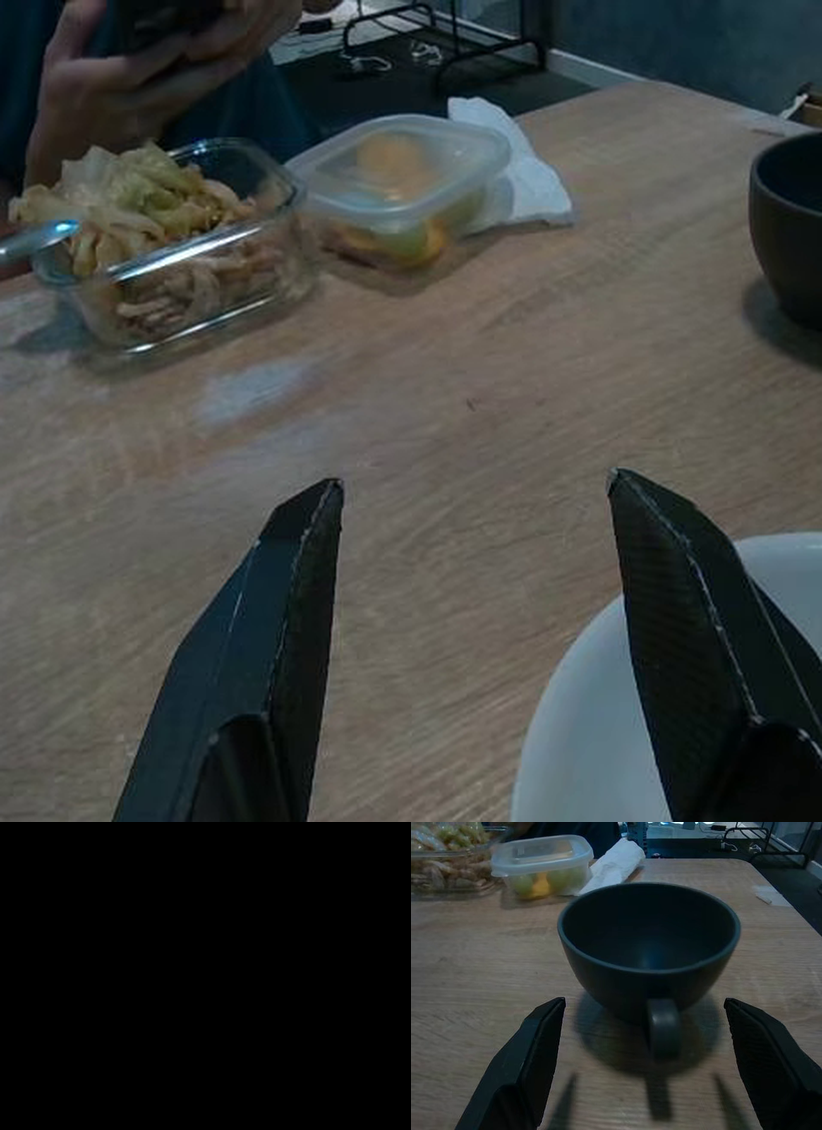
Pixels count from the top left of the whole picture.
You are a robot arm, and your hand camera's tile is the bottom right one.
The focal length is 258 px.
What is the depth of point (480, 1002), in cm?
19.3
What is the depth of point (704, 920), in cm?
16.4
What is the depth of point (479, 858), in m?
0.323
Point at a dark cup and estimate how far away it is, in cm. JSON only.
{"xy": [649, 947], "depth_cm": 19.2}
